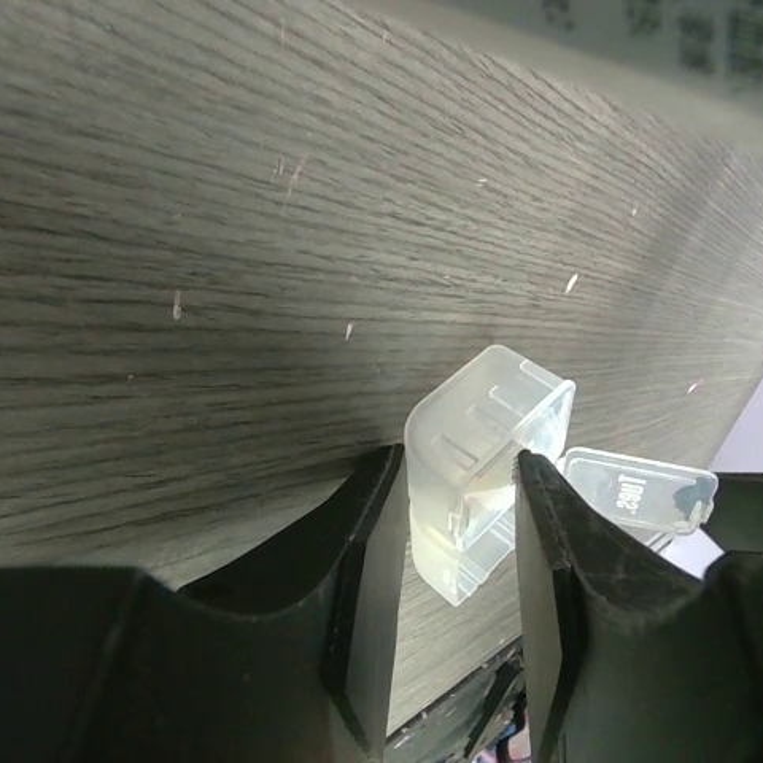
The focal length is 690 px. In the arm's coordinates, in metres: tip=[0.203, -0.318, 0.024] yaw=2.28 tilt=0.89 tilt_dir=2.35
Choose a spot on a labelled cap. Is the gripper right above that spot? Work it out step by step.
Labelled cap: pixel (649, 493)
Spot straight below the gripper: (453, 467)
Offset right in the picture ≈ 0.045 m
Offset up in the picture ≈ -0.035 m
Picture right, in the arm's axes = (cos(yaw), sin(yaw)) = (cos(2.28), sin(2.28)) = (-0.651, 0.759)
Picture up, in the arm's axes = (-sin(yaw), cos(yaw)) = (-0.759, -0.651)
Move = offset right · picture right + offset up · picture up = 0.045 · (-0.651, 0.759) + (-0.035) · (-0.759, -0.651) = (-0.003, 0.057) m
Goal = tip + move = (0.203, -0.318) + (-0.003, 0.057) = (0.200, -0.261) m
Distance to move = √((-0.003)² + 0.057²) = 0.057 m
Lined up (within 0.02 m)? 0.057 ≥ 0.02, so no
